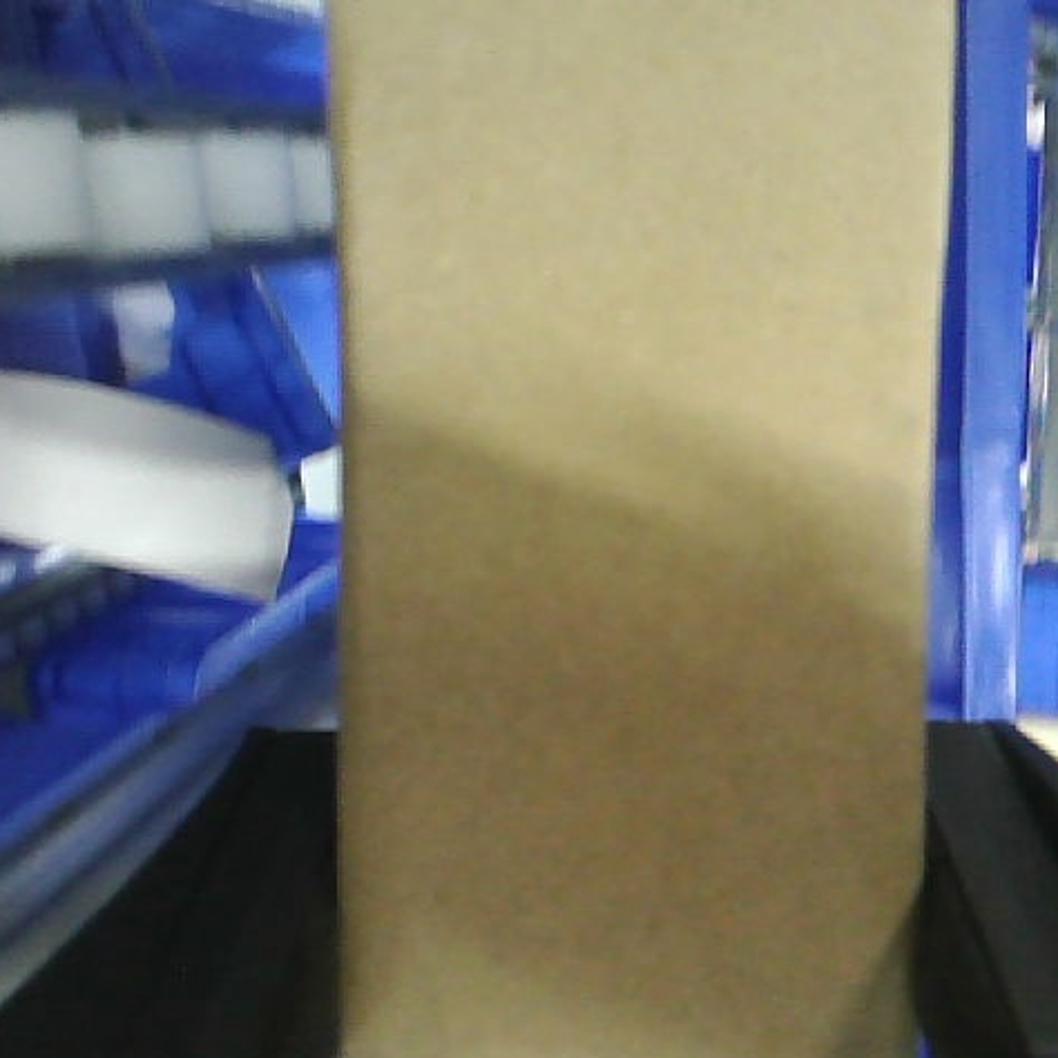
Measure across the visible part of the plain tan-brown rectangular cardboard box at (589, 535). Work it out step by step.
Actual size ≈ 4.9 cm
Edge pixels: (344, 535), (927, 535)
Size in pixels = 927 − 344 = 583 px
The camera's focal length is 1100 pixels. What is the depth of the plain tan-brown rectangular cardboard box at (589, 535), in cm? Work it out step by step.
Distance = focal length × actual size / size in pixels = 1100 × 4.9 / 583 = 9.2 cm
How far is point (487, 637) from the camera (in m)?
0.092
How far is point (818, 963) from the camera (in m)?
0.092
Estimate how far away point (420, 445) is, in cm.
9.2
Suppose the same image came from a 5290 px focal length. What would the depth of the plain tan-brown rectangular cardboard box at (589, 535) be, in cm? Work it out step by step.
Distance = focal length × actual size / size in pixels = 5290 × 4.9 / 583 = 44.5 cm
